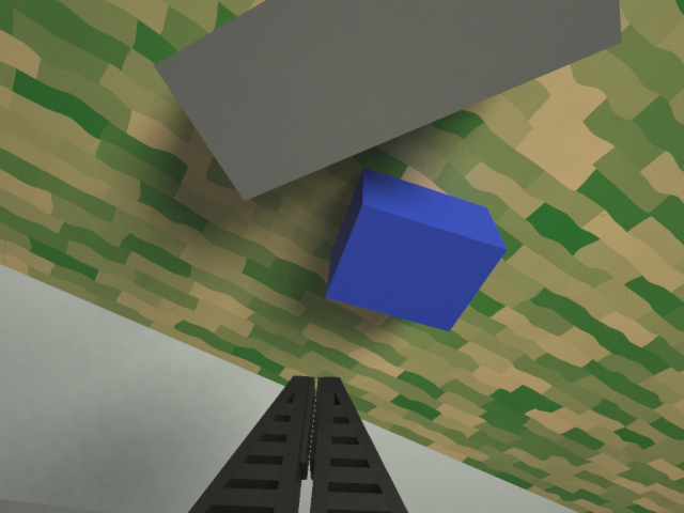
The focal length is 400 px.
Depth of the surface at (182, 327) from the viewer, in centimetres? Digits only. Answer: 21.8
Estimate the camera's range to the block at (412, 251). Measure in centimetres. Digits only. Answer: 14.4
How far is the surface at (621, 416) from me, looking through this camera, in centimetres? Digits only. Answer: 24.3
